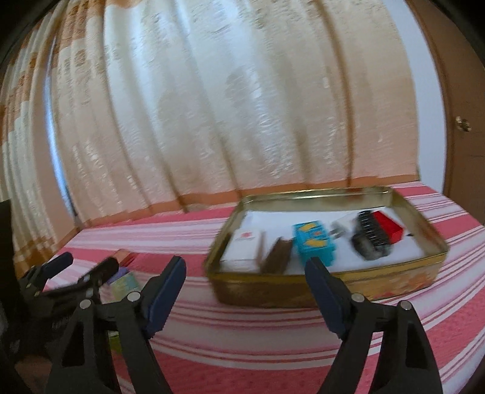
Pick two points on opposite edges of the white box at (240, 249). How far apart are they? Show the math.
Actual size ~ 4.7 cm
Endpoints: (225, 249), (262, 251)
Apparent size = sqrt((262 - 225)**2 + (251 - 249)**2) = 37 px
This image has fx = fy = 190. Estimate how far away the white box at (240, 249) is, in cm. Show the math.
Distance = focal length * actual size / apparent size = 190 * 4.7 / 37 = 24.1 cm
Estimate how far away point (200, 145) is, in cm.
37.4
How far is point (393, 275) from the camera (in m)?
0.126
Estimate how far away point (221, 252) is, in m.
0.227
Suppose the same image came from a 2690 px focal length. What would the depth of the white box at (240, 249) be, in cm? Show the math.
Distance = focal length * actual size / apparent size = 2690 * 4.7 / 37 = 341.7 cm
